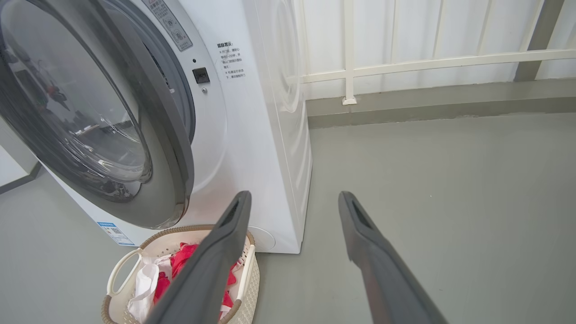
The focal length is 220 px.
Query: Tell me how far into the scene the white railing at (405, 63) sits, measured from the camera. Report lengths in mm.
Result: 1040 mm.
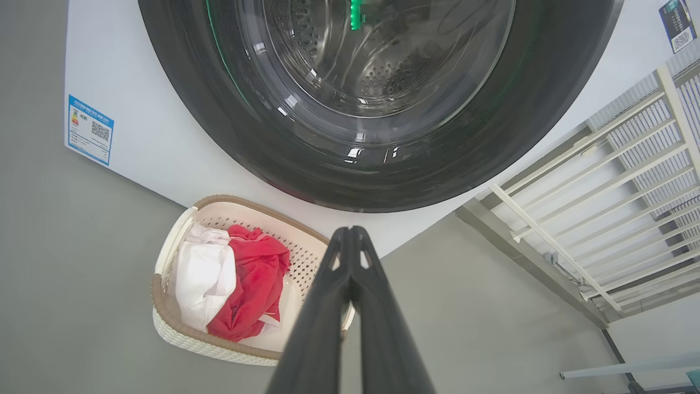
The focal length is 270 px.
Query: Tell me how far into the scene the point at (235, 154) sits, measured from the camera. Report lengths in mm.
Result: 369 mm.
